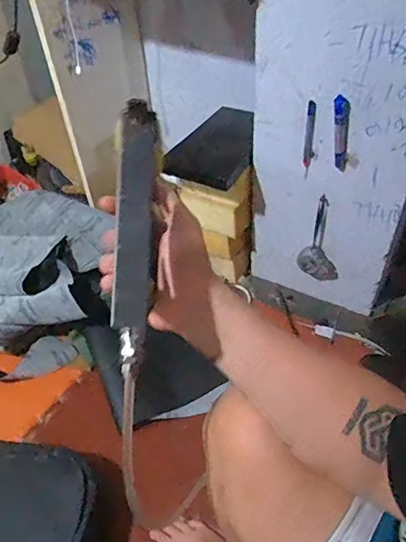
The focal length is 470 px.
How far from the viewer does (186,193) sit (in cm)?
104.2

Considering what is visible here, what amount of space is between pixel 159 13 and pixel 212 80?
0.606 feet

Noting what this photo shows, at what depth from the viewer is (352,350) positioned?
3.358 ft

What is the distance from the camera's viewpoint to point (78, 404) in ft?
3.264

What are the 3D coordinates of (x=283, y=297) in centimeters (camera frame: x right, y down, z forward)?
(20.1, 6.5, 114.8)

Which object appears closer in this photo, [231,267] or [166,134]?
[231,267]

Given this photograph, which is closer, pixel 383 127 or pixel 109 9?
pixel 383 127

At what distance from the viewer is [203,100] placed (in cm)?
120.4

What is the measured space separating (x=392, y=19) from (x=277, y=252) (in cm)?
53.6

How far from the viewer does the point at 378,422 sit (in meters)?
0.374

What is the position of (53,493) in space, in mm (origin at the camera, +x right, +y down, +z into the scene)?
(-238, 354, 738)

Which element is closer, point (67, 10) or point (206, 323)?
point (206, 323)

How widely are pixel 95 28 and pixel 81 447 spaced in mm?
932

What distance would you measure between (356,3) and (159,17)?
555 millimetres

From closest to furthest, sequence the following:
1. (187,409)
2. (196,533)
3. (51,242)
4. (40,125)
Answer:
(196,533) → (187,409) → (51,242) → (40,125)

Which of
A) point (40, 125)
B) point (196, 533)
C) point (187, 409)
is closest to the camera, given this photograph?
point (196, 533)

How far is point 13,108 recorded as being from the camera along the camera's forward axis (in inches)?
58.05

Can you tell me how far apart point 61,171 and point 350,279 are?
86.0 cm

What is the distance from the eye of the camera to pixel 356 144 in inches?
32.97

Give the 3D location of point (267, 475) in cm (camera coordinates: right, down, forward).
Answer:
(6.0, 18.8, 42.0)

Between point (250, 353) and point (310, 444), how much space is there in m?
0.097

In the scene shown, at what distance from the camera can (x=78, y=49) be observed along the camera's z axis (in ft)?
3.401

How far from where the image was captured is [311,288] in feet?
3.666
